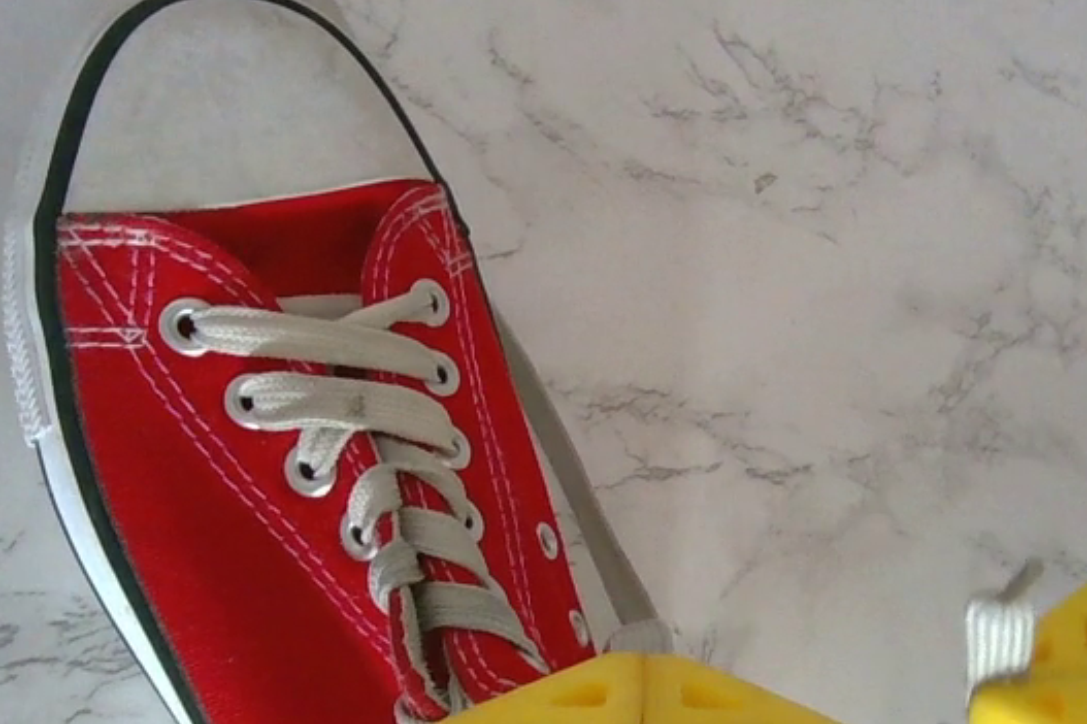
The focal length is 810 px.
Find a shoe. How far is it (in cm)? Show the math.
Position in the image: (275, 419)
Edge pixels: (51, 493), (479, 279)
Apparent size = sqrt((479 - 51)^2 + (493 - 279)^2) = 479 px
Physical size ≈ 8.9 cm
Distance = focal length * physical size / apparent size = 810 * 8.9 / 479 = 15.1 cm
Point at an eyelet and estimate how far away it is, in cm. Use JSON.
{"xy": [178, 316], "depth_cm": 14.1}
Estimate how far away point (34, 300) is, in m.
0.135
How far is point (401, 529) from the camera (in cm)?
13.8
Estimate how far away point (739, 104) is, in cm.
29.7
